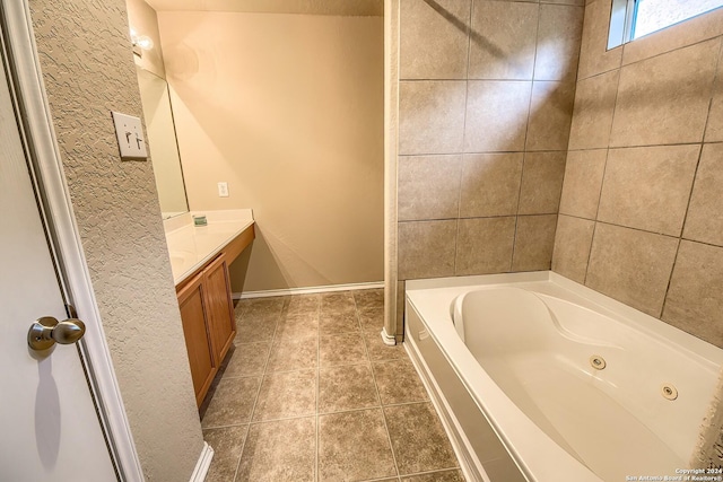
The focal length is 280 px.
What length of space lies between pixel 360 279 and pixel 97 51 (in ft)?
8.03

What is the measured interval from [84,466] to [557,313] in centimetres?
206

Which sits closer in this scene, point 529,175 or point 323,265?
point 529,175

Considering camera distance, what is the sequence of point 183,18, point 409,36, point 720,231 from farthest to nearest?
point 183,18
point 409,36
point 720,231

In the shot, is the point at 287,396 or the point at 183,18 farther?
the point at 183,18

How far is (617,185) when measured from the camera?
4.71 ft

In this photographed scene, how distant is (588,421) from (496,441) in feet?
2.26

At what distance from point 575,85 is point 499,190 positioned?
73cm

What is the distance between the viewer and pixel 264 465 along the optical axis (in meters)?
1.22

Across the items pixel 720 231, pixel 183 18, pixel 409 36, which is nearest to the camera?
pixel 720 231

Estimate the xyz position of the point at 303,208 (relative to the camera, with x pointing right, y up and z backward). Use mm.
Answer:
(-549, 309, -2613)

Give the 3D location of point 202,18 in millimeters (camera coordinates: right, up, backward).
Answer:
(-1237, 1735, -2158)

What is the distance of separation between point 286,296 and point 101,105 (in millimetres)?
2275

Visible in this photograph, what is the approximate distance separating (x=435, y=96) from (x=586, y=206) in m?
1.09

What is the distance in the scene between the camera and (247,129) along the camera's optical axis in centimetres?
239

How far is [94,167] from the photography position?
677 mm

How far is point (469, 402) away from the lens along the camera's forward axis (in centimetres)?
107

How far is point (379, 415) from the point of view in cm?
145

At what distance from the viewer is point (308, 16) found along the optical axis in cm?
223

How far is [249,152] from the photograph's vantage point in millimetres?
2439

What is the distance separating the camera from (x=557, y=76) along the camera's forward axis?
1.64 meters

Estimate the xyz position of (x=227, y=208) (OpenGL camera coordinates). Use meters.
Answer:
(-1.22, 0.30, -2.53)

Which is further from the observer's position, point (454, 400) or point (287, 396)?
point (287, 396)
